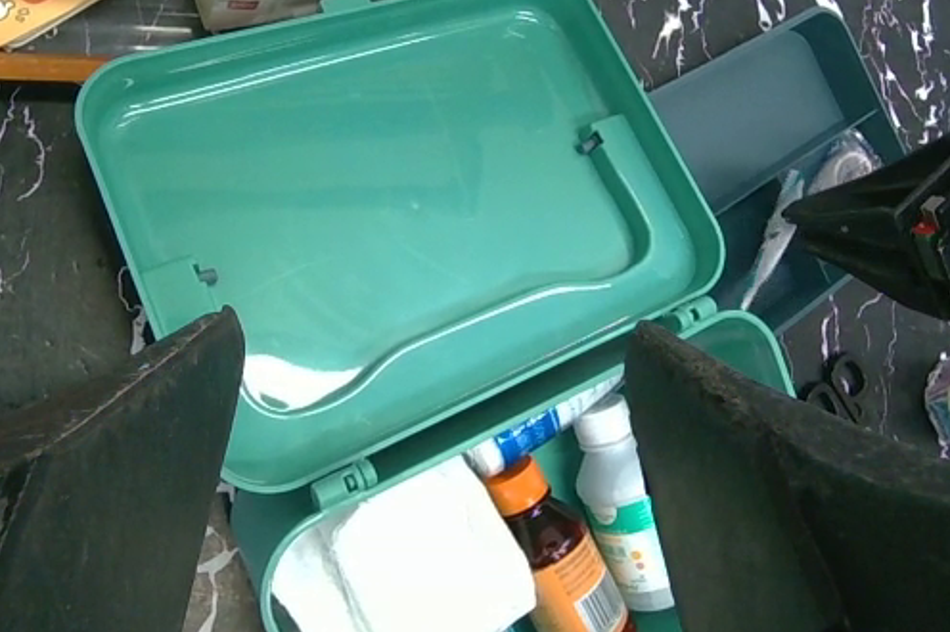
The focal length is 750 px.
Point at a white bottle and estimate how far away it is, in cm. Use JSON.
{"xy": [611, 491], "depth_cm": 35.7}
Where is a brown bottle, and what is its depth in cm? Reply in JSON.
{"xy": [587, 627], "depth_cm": 33.7}
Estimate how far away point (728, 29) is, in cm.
47.6
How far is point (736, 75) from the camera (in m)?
0.472
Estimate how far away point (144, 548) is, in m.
0.102
